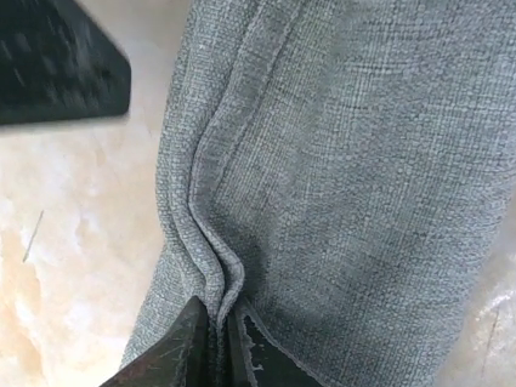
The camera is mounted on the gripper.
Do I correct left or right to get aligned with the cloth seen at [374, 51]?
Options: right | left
right

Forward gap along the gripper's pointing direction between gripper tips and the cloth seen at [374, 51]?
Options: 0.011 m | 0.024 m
0.024 m

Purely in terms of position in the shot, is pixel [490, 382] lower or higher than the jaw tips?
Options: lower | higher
lower

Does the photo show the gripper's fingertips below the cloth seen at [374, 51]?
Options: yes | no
yes

